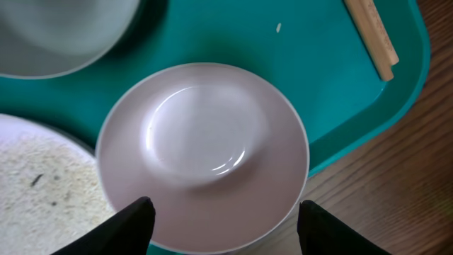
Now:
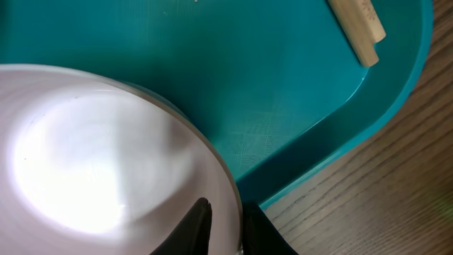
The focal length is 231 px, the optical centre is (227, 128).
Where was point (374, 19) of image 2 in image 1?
[392, 50]
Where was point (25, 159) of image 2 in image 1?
[152, 127]
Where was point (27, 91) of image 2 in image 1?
[173, 81]
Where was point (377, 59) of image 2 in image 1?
[392, 76]
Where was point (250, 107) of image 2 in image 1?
[302, 104]
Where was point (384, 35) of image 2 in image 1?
[398, 60]
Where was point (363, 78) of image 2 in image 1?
[382, 89]
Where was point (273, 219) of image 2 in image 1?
[309, 194]
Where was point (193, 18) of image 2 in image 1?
[272, 42]
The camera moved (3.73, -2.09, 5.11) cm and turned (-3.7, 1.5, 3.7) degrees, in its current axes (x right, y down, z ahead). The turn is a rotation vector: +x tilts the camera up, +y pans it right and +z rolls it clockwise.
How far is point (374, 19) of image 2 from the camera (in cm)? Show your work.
Match in image 1: (392, 50)
Lens distortion: small
With the camera's turn undone = (392, 50) rotated by (3.7, -1.5, -3.7) degrees = (381, 24)
Disparity in x = 381 - 374 = 7 px, too small to triangulate
Depth ~ 10.3 cm
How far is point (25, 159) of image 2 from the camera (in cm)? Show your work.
Match in image 1: (152, 127)
Lens distortion: small
With the camera's turn undone = (152, 127) rotated by (3.7, -1.5, -3.7) degrees = (145, 117)
Disparity in x = 145 - 25 = 120 px
Pixels from centre = 145 - 227 = -82 px
Depth = (focal length * move right - pixels from centre * move ahead) / disparity = (231 * 3.73 - (-82) * 5.11) / 120 = (861.63 - (-419.02)) / 120 = 1280.65 / 120 = 10.7 cm
